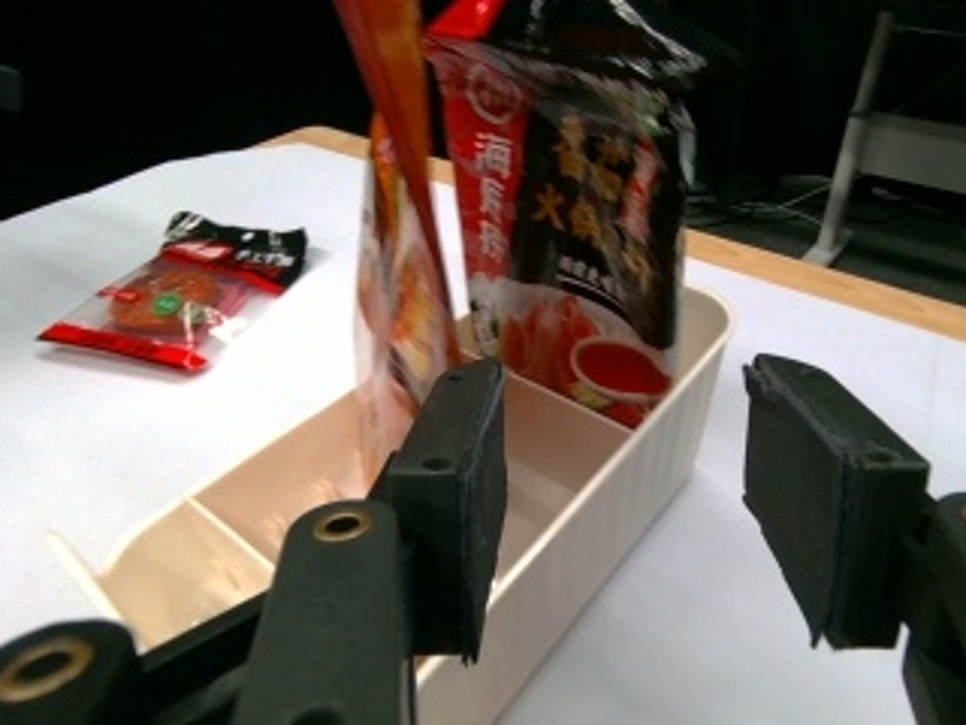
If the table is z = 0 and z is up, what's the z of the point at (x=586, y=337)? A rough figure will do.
around 9 centimetres
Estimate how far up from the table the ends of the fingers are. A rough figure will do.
around 17 centimetres
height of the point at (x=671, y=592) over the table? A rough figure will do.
around 0 centimetres
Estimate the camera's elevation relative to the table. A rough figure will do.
around 25 centimetres
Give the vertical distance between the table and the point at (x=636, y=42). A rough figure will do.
around 20 centimetres
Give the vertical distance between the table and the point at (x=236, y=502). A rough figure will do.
around 4 centimetres
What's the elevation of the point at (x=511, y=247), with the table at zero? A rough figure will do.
around 11 centimetres
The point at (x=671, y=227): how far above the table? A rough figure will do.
around 15 centimetres
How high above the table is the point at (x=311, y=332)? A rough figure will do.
around 0 centimetres
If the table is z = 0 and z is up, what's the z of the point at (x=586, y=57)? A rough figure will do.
around 20 centimetres
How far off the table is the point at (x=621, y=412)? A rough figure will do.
around 7 centimetres
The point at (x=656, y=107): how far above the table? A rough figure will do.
around 19 centimetres
